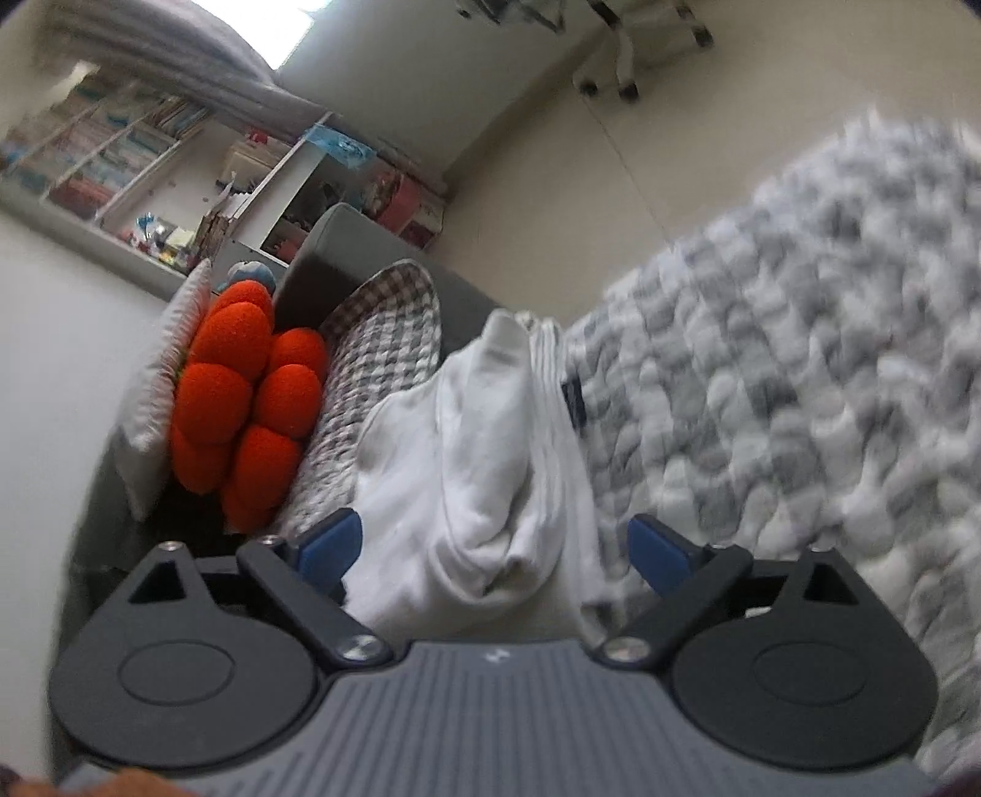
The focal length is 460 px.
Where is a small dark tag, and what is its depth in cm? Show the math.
Location: (574, 398)
Endpoints: (569, 376), (580, 430)
Size in pixels = √((580 − 569)² + (430 − 376)²) = 55 px
Physical size ≈ 2.7 cm
Distance = focal length × physical size ÷ size in pixels = 460 × 2.7 ÷ 55 = 22.6 cm
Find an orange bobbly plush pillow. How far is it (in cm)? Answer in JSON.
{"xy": [246, 392], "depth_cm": 62.2}
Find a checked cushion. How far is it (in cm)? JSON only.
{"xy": [392, 332], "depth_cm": 68.1}
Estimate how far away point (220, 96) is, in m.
1.415
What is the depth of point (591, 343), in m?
0.238
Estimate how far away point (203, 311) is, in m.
0.712
